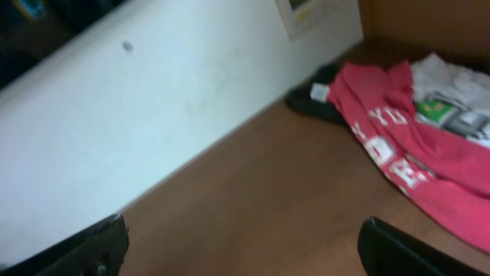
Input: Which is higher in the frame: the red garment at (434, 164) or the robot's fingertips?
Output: The red garment at (434, 164) is higher in the frame.
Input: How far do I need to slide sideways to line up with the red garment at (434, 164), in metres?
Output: Around 0.293 metres right.
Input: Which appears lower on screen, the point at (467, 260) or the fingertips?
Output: In the image, the point at (467, 260) appears lower than the fingertips.
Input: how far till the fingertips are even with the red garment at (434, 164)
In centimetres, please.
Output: 25.8 centimetres.
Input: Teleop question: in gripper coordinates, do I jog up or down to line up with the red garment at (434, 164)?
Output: It's down.
